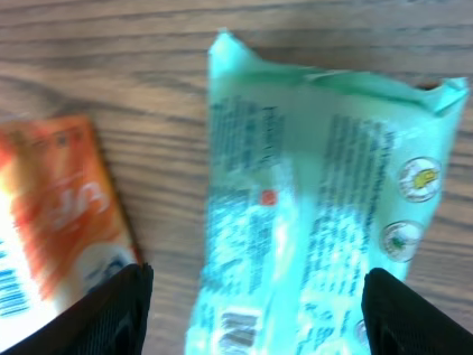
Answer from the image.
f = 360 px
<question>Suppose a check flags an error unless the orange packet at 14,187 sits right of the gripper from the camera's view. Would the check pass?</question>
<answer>no</answer>
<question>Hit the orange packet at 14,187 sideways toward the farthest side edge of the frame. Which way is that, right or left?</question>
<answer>right</answer>
